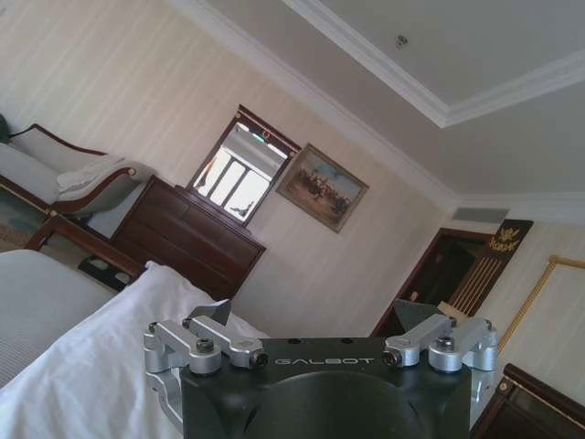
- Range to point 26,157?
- It's about 9.2 feet away.
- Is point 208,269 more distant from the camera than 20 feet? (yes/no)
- no
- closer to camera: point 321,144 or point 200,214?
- It's point 200,214.
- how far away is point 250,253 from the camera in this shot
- About 10.6 feet.
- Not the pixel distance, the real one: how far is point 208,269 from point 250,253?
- Roughly 1.3 feet.
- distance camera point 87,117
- Around 10.9 feet.
